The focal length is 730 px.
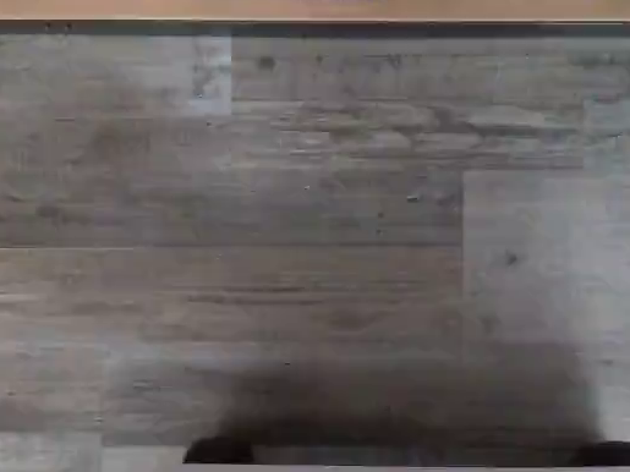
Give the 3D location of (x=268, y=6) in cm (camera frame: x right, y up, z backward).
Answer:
(-4.5, 22.2, -73.0)

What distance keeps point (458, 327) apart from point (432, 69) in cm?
27.6

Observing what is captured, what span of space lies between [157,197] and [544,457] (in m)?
0.498

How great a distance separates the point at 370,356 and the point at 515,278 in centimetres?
17.6

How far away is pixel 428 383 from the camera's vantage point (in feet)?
2.556

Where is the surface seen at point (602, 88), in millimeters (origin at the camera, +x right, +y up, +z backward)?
(303, 155, -778)

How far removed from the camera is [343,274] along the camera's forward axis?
2.583 ft

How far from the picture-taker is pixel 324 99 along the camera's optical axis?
794 millimetres

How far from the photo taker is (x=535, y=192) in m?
0.778

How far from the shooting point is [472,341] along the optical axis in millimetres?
778

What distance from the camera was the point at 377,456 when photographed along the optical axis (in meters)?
0.779

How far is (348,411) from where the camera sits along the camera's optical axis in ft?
2.568

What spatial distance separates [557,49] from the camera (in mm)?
782

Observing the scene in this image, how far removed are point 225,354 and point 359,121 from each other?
287 millimetres

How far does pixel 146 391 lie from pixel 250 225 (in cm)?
21.1

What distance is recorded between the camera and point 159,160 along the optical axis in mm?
802

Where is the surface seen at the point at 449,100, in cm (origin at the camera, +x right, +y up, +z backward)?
(14.3, 14.4, -78.7)

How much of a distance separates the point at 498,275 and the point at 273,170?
0.266m
